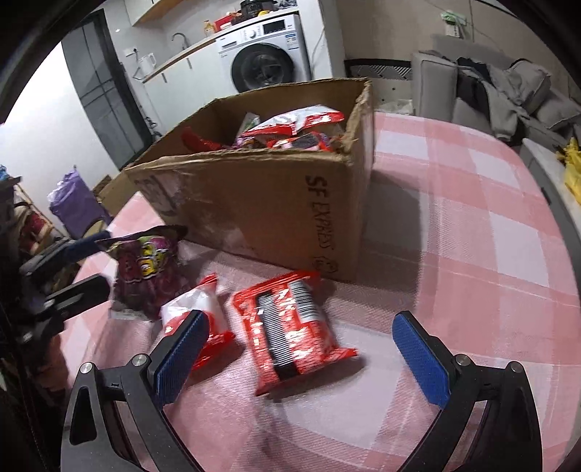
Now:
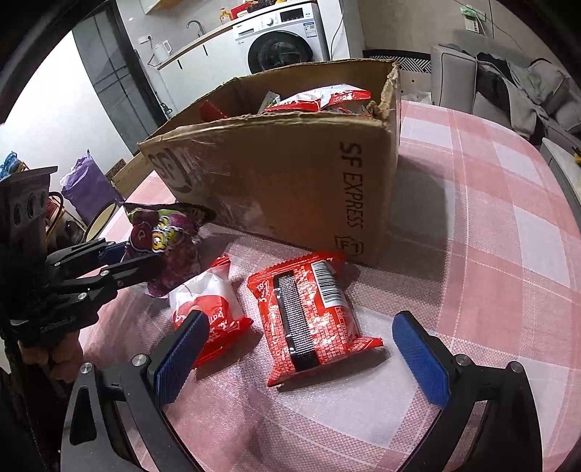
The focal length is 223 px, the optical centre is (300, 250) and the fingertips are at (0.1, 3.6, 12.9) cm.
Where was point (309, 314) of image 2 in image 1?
[288, 329]
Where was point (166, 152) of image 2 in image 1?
[151, 178]
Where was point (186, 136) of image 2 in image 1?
[169, 167]
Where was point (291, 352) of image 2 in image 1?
[274, 363]
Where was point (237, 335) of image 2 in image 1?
[221, 348]
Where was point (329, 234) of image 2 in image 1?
[304, 254]
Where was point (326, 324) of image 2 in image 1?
[304, 338]
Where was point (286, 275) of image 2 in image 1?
[266, 294]
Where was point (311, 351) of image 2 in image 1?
[290, 362]
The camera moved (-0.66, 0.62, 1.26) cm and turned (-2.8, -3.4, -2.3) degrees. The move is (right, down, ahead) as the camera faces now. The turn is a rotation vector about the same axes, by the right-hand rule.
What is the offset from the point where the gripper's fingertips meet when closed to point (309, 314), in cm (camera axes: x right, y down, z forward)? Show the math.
Match in image 1: (288, 329)
Lens distortion: small
Without the rotation = (288, 329) rotated by (2.8, 3.4, 2.3) degrees = (298, 317)
Parallax in x = 298 - 309 = -11 px
Pixels from centre = 298 - 300 = -2 px
Depth = (focal length * move right - pixels from centre * move ahead) / parallax = (223 * (-0.66) - (-2) * 1.26) / (-11) = (-147.18 - (-2.52)) / (-11) = -144.66 / (-11) = 13.2 cm
Right of the camera = (x - centre x) * depth / focal length = (309 - 300) * 13.2 / 223 = 0.5 cm
Down from the camera = (y - centre y) * depth / focal length = (314 - 250) * 13.2 / 223 = 3.8 cm
Offset = (right, down, depth) - fingertips = (0.5, 3.8, 13.2) - (0.1, 3.6, 12.9) = (0.4, 0.2, 0.3) cm
Between the fingers? yes
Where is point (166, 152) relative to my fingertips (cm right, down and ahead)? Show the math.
Match in image 1: (151, 178)
Lens distortion: too large to triangulate
Estimated depth ~ 14.5 cm
Right of the camera ~ -10.9 cm
Down from the camera ~ -8.0 cm
Offset = (right, down, depth) - fingertips = (-10.9, -8.0, 14.5) - (0.1, 3.6, 12.9) = (-11.0, -11.6, 1.6) cm
Between the fingers? no
